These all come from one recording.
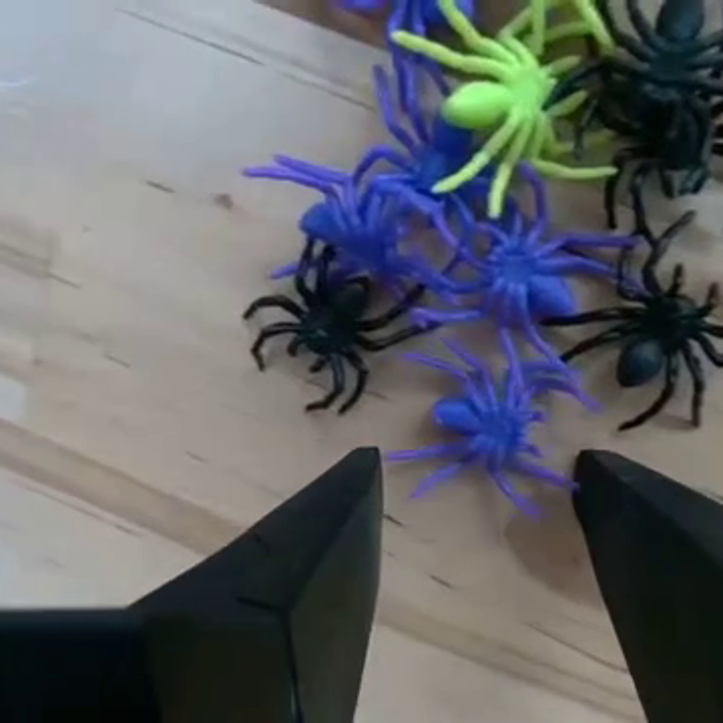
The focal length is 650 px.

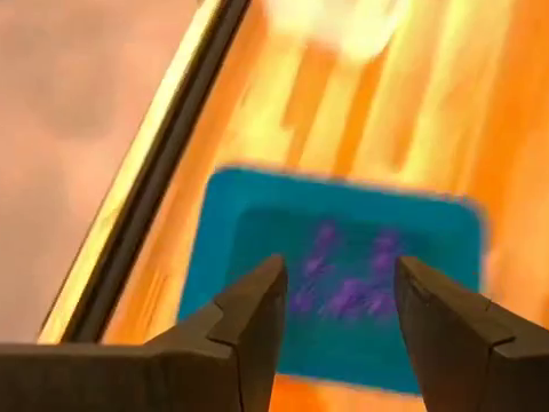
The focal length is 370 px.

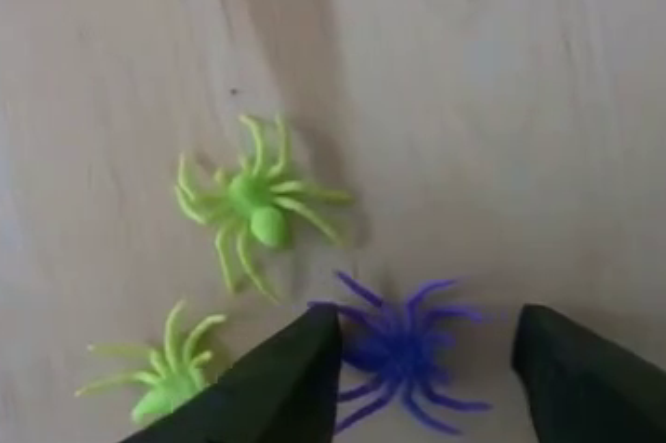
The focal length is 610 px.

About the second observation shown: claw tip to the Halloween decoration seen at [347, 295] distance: 7 in
